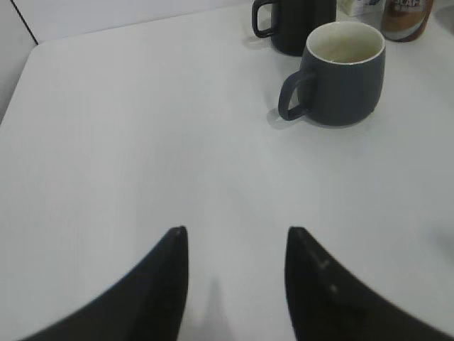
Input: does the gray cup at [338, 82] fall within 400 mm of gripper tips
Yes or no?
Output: yes
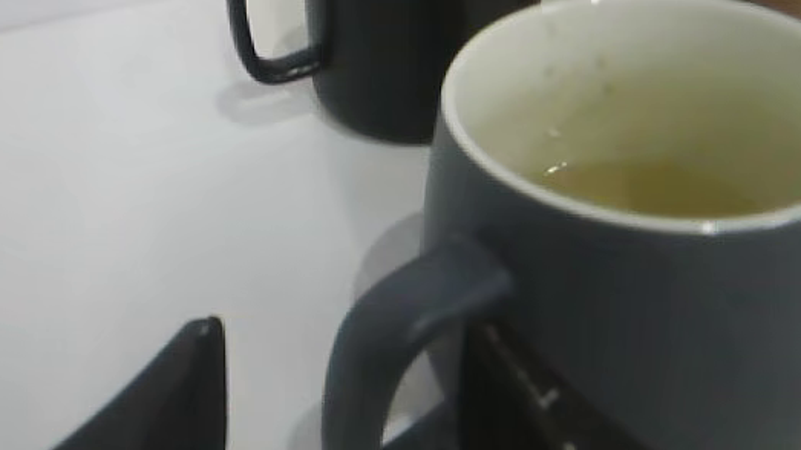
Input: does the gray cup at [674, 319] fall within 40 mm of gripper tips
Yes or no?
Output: no
